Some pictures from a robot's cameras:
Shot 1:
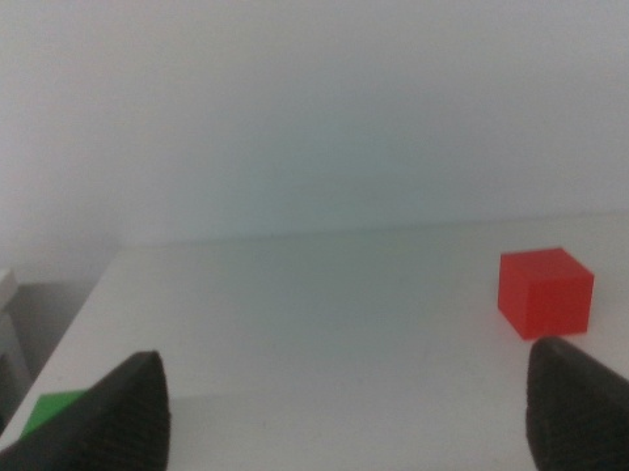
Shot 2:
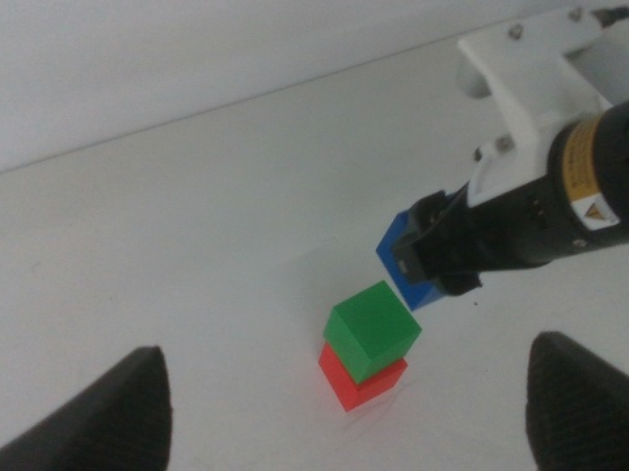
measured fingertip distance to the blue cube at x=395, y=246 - 23 centimetres
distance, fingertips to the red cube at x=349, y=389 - 37 centimetres
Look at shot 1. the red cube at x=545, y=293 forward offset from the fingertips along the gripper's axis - 29 centimetres
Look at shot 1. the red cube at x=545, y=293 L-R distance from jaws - right by 15 centimetres
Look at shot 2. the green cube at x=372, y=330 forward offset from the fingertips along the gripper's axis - 27 centimetres
